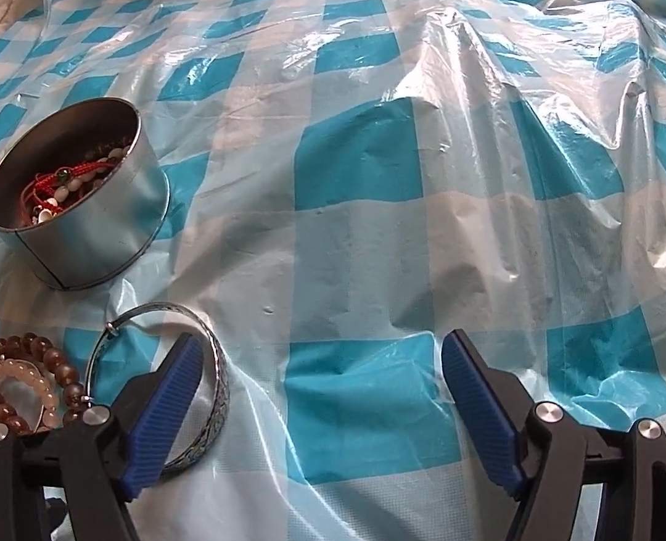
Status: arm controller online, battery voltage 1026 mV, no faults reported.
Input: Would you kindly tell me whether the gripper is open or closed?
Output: The gripper is open.
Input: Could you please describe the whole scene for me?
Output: A shiny, wrinkled plastic sheet with blue and white checks covers the surface. On the left are a round metal tin holding red cord and beads, a silver-coloured bangle, and some brown and pale beaded bracelets. Two black gripper fingers with blue pads reach in from the bottom of the view.
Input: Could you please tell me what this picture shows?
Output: It shows a gripper above a checked plastic sheet, with a metal tin of beaded items, beaded bracelets and a metal bangle on the left.
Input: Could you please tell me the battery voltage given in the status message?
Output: The battery voltage is 1026 mV.
Input: how far apart the crinkled blue-and-white checked plastic sheet at (382, 173) and the spot at pixel (230, 350)
Report lengths in millimeters.
Output: I get 95 millimeters.
